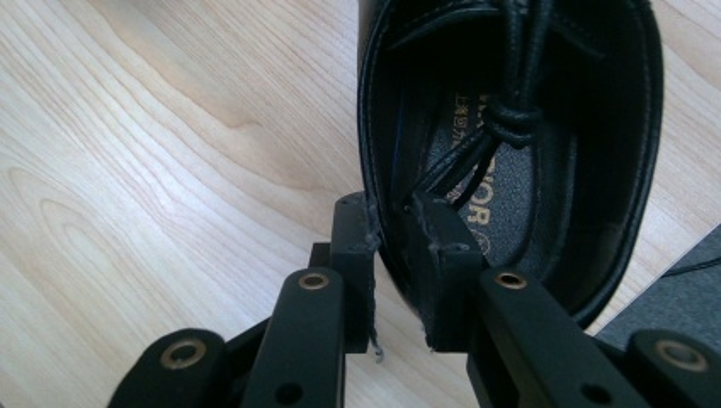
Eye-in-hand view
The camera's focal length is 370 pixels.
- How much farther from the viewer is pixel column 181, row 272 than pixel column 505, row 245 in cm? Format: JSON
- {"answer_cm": 4.2}
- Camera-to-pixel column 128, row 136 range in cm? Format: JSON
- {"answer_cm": 21.4}
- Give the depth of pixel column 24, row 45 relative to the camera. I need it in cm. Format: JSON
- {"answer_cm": 22.3}
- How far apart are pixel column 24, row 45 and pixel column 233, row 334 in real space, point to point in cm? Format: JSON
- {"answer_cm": 21.6}
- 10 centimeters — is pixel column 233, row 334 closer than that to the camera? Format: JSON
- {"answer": false}
